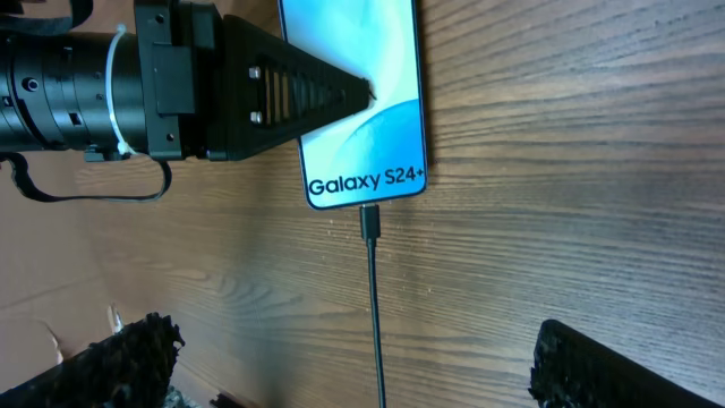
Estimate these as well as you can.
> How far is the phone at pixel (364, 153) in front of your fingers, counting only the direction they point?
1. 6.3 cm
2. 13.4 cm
2
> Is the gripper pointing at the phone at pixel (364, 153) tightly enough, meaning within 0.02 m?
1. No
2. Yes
2
